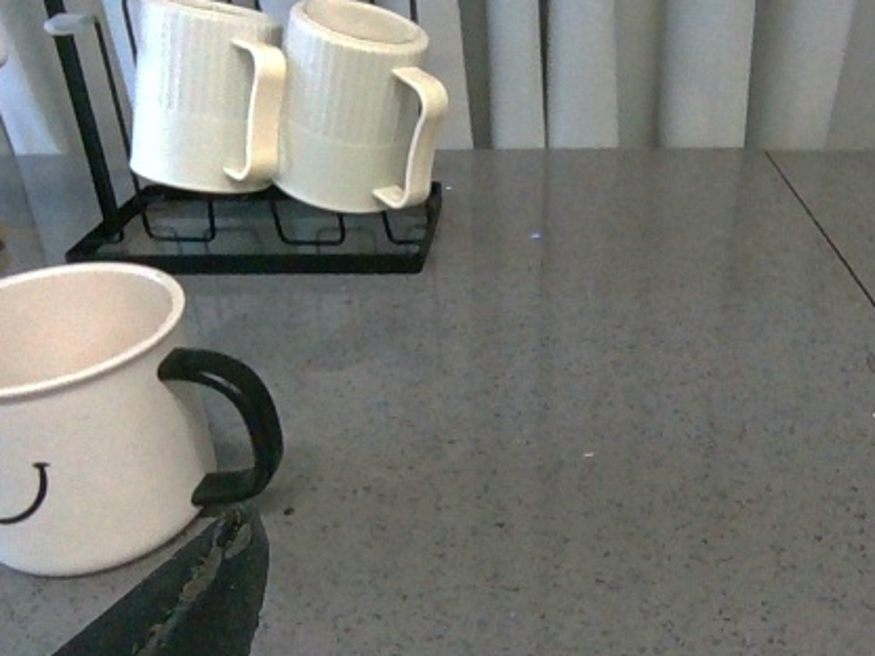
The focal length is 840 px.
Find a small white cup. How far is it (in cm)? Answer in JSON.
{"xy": [209, 89], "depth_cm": 45.1}
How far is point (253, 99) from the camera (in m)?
0.440
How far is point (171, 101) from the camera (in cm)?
45.4
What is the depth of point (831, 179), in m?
0.654
